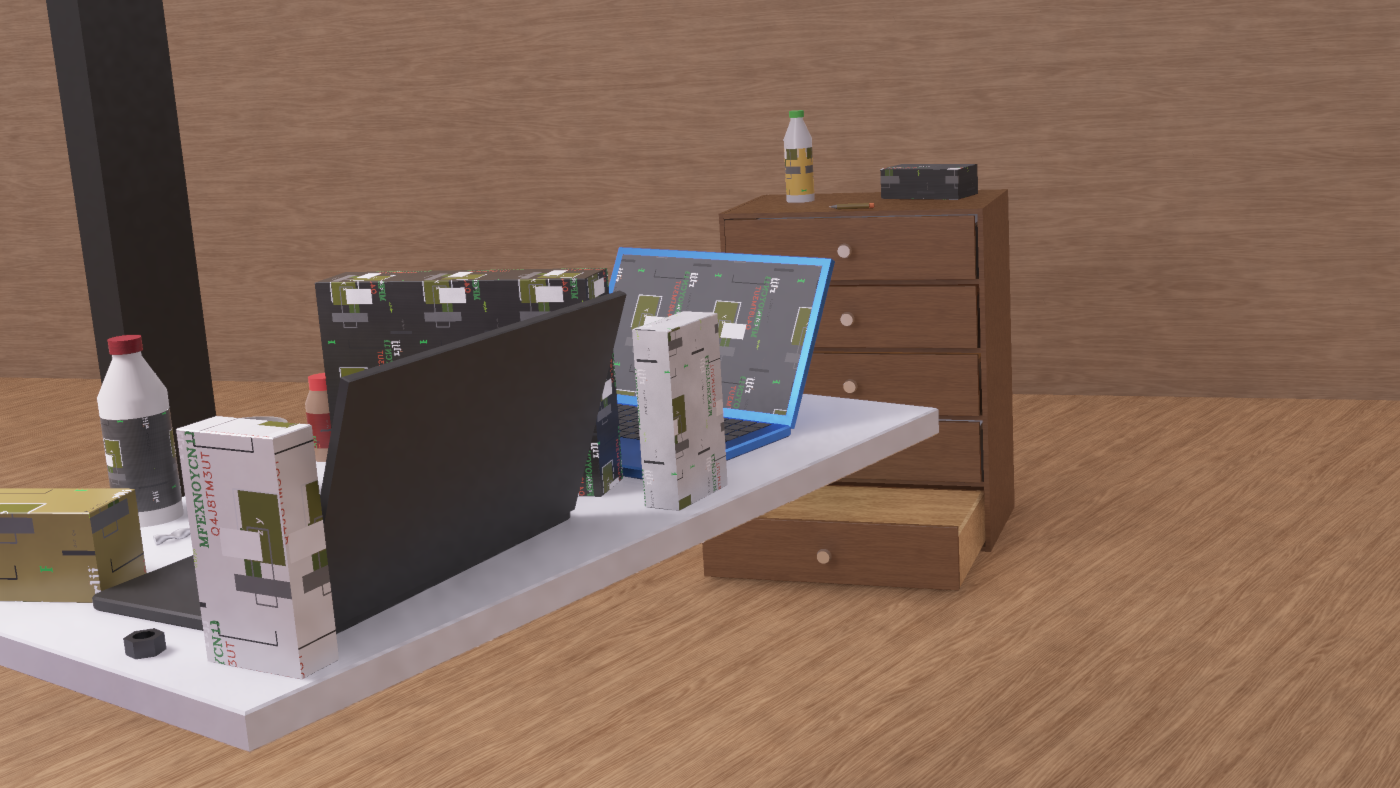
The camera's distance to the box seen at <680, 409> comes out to 1.52 meters.
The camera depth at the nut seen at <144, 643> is 1.25 meters.
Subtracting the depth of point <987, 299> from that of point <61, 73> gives -0.66 meters.
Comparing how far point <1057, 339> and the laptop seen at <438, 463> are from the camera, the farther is point <1057, 339>.
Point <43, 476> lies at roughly 4.35 meters from the camera.
